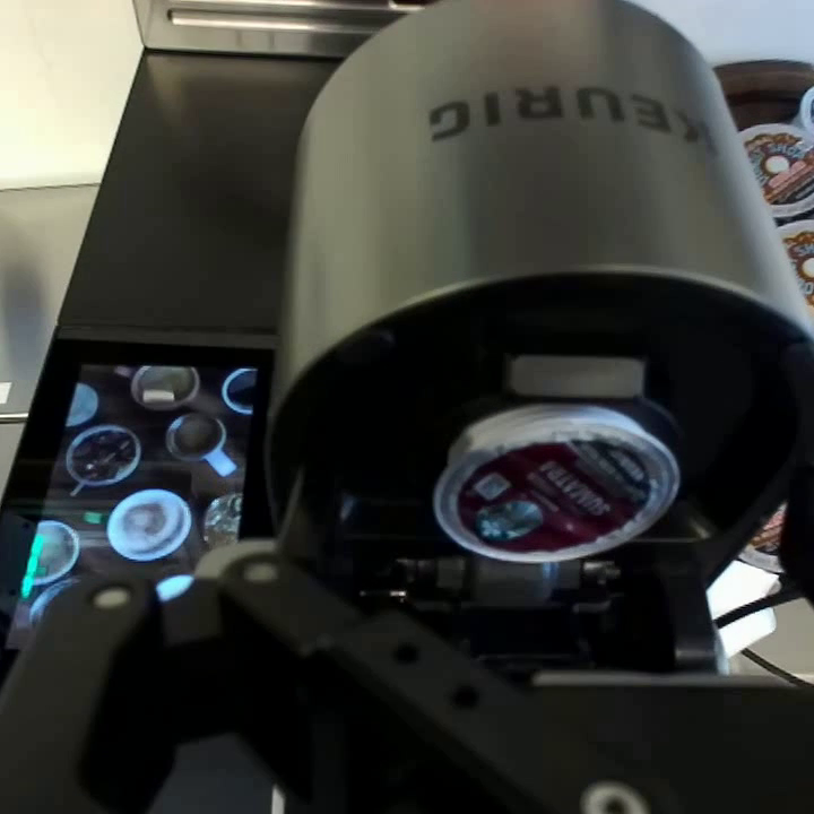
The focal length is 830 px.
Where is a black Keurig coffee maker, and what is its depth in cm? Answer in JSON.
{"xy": [534, 191], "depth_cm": 14.8}
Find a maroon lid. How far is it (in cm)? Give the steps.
Pixel: (556, 485)
Endpoints: (436, 483), (680, 483)
Apparent size = 680 - 436 = 244 px
True size ~ 5.1 cm
Depth = focal length * true size / apparent size = 830 * 5.1 / 244 = 17.3 cm
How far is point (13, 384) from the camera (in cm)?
39.2
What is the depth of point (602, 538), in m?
0.19
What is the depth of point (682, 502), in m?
0.20
